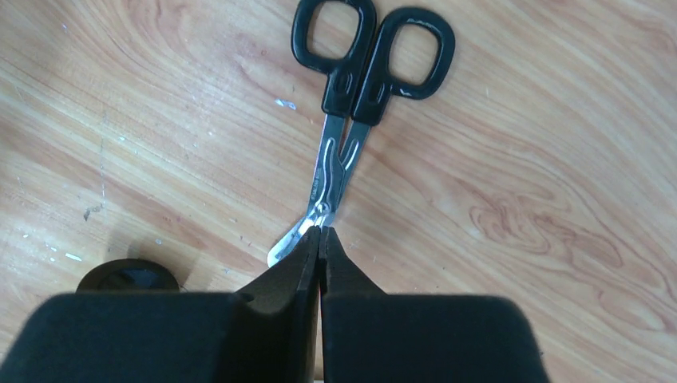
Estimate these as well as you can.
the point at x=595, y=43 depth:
130 mm.
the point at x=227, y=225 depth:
175 mm.
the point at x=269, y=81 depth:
145 mm.
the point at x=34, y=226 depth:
184 mm.
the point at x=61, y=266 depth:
194 mm.
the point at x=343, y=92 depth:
141 mm.
